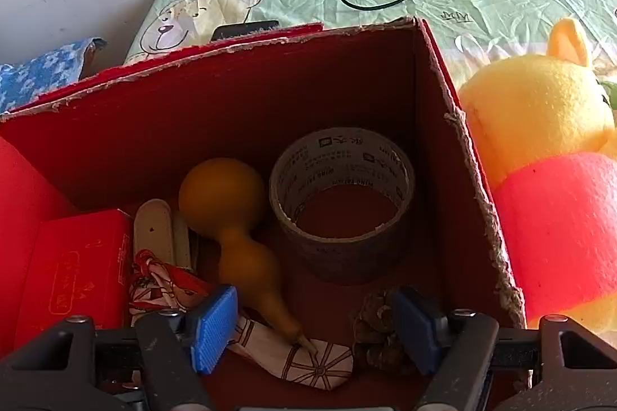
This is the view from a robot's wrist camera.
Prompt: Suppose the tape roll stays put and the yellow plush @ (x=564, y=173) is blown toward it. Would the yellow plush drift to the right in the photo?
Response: No.

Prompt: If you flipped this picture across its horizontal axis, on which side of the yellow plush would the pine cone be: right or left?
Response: Left.

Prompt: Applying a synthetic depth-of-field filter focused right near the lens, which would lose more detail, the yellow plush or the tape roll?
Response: The tape roll.

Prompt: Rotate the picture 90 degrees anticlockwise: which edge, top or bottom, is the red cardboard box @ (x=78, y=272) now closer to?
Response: Bottom.

